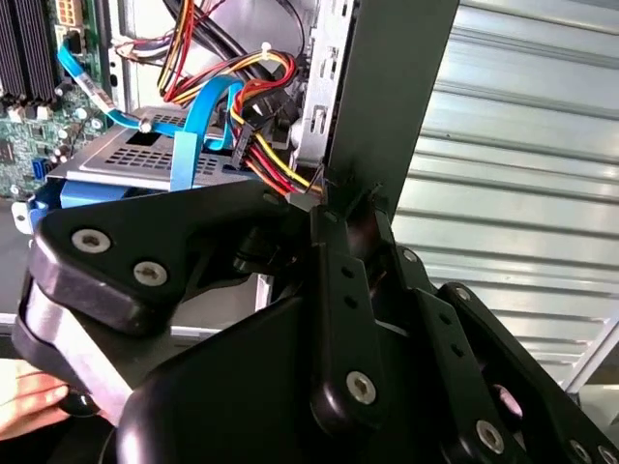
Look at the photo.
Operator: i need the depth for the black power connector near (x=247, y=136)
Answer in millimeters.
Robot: 157 millimeters.
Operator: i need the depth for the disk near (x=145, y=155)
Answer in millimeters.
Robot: 218 millimeters.
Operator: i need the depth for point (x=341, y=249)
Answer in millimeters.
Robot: 110 millimeters.
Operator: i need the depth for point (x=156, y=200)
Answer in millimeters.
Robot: 90 millimeters.
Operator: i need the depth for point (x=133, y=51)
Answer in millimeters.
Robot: 269 millimeters.
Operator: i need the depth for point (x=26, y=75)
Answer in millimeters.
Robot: 273 millimeters.
